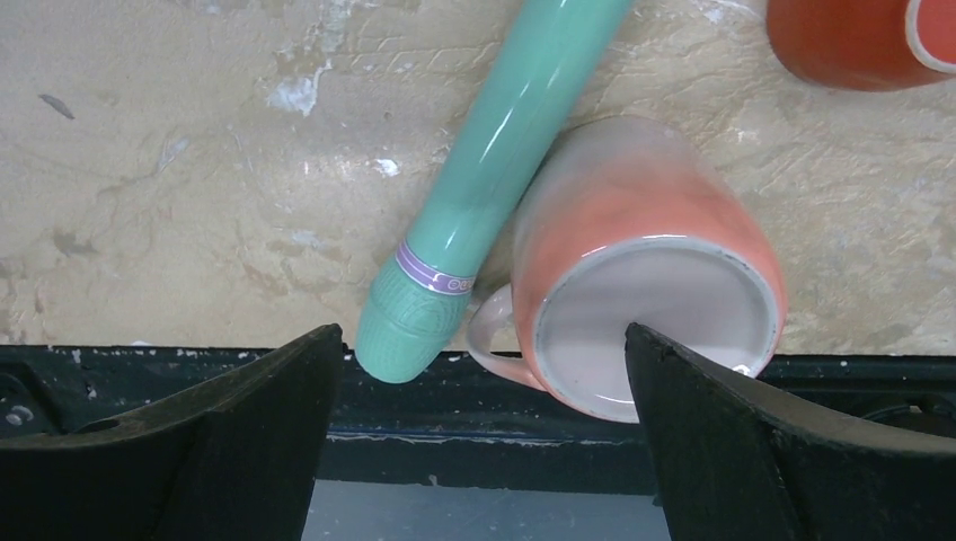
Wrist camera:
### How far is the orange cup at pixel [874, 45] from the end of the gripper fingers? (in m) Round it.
0.15

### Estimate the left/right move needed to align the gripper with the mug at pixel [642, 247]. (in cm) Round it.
right 4

